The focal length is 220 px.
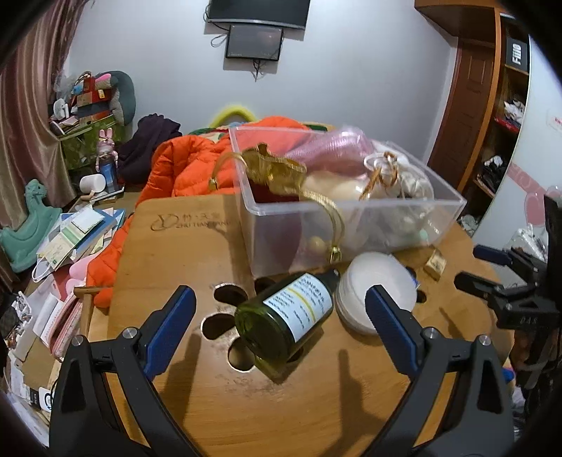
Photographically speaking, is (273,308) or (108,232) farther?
(108,232)

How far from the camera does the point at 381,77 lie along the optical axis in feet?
4.830

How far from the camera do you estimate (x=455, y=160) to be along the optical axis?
162.1 cm

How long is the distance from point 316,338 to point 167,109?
6.092ft

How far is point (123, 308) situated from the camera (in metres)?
0.127

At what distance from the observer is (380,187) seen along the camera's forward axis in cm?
16.7

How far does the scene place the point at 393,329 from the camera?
0.246 ft

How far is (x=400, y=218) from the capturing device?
168 mm

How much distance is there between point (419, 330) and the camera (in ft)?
0.218

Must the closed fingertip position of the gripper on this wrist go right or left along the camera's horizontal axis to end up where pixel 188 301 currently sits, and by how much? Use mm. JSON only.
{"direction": "left", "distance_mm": 48}

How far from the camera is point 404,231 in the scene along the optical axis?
19.0 cm

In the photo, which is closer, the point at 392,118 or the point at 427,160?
the point at 392,118

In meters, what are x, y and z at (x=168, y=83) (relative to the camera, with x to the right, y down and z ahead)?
(-0.880, -1.117, 1.236)

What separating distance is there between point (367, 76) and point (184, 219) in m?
2.024

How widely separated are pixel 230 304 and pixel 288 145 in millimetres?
200

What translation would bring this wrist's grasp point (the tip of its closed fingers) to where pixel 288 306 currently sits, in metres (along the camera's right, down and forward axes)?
(0.004, 0.007, -0.024)

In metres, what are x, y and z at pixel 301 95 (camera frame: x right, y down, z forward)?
(0.168, -1.082, 1.543)

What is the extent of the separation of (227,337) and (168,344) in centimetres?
6.6

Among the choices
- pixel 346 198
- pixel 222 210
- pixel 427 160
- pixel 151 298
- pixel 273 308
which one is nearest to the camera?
pixel 273 308

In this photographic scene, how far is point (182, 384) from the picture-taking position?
100 millimetres

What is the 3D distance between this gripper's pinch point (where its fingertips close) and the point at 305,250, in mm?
41

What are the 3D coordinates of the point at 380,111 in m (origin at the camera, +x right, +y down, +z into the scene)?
(0.962, -1.108, 1.708)

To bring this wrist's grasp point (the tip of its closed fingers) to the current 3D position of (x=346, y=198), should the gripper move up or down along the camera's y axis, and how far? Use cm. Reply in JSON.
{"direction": "up", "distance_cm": 5.9}

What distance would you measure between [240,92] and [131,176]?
1.144 meters

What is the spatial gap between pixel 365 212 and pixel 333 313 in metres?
0.082

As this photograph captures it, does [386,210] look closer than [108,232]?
Yes

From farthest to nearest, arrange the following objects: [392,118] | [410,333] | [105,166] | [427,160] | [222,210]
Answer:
[427,160], [392,118], [105,166], [222,210], [410,333]
